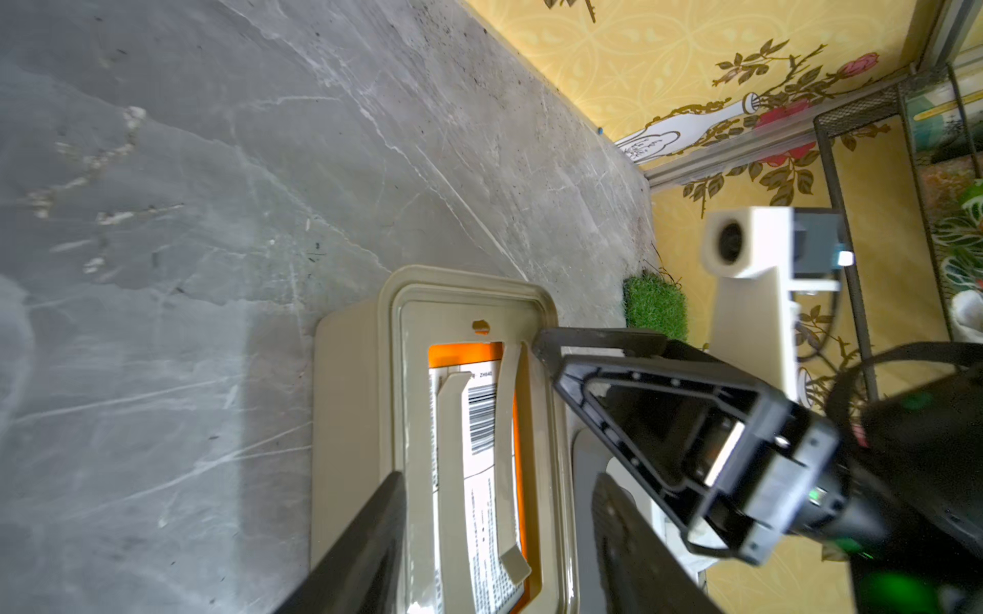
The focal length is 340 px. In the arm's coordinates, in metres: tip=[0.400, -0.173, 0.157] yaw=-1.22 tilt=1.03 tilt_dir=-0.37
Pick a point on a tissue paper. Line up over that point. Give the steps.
Tissue paper: at (481, 426)
Where the gripper would land: (364, 456)
Gap right in the picture ≈ 0.060 m
Gap up in the picture ≈ 0.007 m
Picture right, in the arm's axes = (cos(yaw), sin(yaw)) = (cos(-1.22), sin(-1.22)) = (0.344, -0.939)
Picture up, in the arm's axes = (-sin(yaw), cos(yaw)) = (0.939, 0.344)
Move = gap right × picture right + gap up × picture up = 0.060 × (0.344, -0.939) + 0.007 × (0.939, 0.344) = (0.027, -0.054) m
New position = tip + move = (0.400, -0.173) + (0.027, -0.054) = (0.427, -0.227) m
Distance to move = √(0.027² + (-0.054)²) = 0.060 m
Lined up before the move (within 0.02 m)? 0.060 ≥ 0.02, so no
